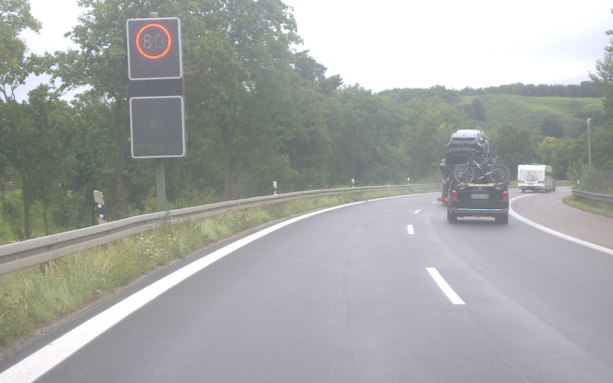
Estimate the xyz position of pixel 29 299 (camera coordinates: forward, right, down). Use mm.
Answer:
(11599, -2524, 975)

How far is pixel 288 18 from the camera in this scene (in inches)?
2675

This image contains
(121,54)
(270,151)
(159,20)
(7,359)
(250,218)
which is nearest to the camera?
(7,359)

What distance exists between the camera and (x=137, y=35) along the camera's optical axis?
32942mm

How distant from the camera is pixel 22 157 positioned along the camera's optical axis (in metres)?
69.0

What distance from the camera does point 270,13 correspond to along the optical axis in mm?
65222

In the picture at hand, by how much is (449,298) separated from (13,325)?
252 inches

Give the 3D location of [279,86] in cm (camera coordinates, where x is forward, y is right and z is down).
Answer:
(6518, -138, -533)

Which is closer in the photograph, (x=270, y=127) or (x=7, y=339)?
(x=7, y=339)

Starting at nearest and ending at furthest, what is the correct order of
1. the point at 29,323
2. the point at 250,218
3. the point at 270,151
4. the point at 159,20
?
the point at 29,323 < the point at 250,218 < the point at 159,20 < the point at 270,151

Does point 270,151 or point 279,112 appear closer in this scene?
point 270,151

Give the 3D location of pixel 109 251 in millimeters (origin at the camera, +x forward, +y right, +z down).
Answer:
(18702, -2893, 871)

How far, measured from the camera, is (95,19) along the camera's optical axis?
37.5 meters

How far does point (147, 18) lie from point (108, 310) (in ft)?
79.0

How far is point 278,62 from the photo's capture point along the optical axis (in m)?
63.8

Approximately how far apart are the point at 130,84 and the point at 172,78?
190 inches

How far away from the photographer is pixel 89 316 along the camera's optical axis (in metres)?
13.5

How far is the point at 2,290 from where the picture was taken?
13023mm

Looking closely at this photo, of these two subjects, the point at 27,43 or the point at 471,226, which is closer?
the point at 471,226

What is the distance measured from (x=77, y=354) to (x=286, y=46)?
55.9 metres

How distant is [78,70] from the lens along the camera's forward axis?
36701 mm

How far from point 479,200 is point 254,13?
29.7 metres

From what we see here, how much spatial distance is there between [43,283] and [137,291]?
6.53 ft
